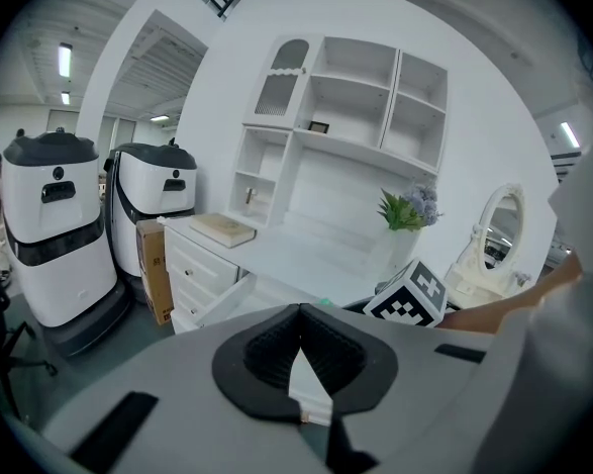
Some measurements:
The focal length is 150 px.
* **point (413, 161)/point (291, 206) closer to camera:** point (413, 161)
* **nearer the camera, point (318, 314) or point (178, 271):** point (318, 314)
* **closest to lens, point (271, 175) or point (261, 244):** point (261, 244)
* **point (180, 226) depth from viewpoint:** 51 centimeters
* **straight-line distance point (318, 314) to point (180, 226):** 64 centimeters
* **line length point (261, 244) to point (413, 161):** 74 centimeters
